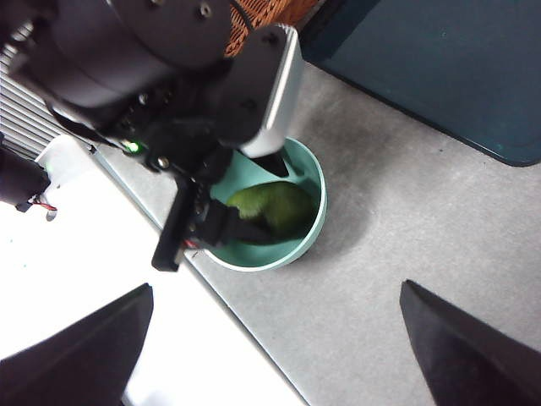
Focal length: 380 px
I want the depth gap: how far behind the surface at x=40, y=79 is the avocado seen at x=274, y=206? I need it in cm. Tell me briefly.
13.4 cm farther.
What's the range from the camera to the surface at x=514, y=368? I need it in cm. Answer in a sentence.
It's 7.3 cm away.
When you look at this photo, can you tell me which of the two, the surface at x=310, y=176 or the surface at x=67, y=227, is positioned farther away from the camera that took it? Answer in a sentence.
The surface at x=67, y=227 is more distant.
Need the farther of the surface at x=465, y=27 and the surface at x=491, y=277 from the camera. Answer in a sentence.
The surface at x=465, y=27 is more distant.
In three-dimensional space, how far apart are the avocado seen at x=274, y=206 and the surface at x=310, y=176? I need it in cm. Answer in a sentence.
My estimate is 5.1 cm.
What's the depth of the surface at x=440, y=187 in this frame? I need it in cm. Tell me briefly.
About 31.4 cm.
